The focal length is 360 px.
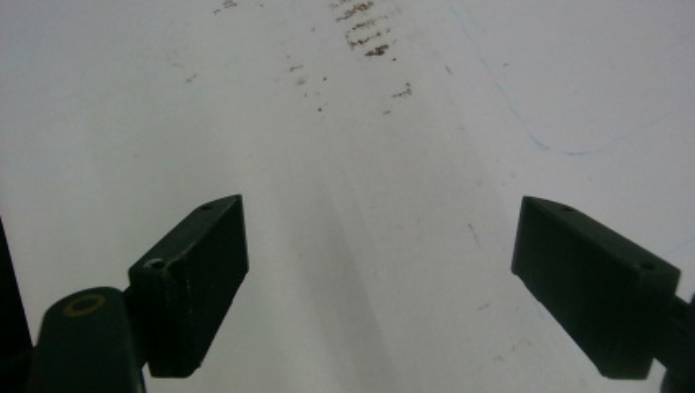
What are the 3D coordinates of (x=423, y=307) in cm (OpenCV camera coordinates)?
(4.2, 6.1, 19.5)

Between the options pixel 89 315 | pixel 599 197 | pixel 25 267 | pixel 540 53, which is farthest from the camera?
pixel 540 53

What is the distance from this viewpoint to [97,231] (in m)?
0.197

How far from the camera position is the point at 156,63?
22.2 cm

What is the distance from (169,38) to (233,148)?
0.088m

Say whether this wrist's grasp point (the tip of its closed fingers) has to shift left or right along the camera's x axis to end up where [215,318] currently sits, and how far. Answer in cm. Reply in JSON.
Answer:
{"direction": "left", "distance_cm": 3.8}

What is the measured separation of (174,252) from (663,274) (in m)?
0.089

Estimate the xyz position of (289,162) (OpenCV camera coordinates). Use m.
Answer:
(-0.034, -0.020, 0.211)

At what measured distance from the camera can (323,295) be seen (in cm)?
19.4

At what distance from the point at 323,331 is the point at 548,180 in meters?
0.160

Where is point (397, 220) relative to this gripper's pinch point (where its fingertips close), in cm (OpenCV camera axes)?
(2.0, 0.7, 9.3)

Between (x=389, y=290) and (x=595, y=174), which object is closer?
(x=389, y=290)

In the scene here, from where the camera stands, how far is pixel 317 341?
18.8 cm

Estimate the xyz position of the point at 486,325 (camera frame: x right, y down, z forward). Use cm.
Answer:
(7.6, 7.1, 19.4)

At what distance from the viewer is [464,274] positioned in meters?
0.200

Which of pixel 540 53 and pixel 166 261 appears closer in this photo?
pixel 166 261

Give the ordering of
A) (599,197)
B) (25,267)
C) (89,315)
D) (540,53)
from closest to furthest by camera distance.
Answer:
(89,315) → (25,267) → (599,197) → (540,53)

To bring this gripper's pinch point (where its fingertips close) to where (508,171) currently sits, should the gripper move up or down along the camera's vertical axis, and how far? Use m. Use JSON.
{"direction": "up", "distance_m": 0.022}

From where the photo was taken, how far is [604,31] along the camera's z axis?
24.3 cm

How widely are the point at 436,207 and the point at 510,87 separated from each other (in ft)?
0.315

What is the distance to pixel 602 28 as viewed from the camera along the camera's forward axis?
0.244m

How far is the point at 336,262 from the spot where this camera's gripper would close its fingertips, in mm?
92

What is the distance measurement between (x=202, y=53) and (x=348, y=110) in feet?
0.329

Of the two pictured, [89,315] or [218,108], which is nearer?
[89,315]

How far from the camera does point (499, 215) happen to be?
0.209 m

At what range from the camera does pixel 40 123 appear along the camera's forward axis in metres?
0.210

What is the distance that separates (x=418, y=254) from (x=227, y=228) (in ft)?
0.449
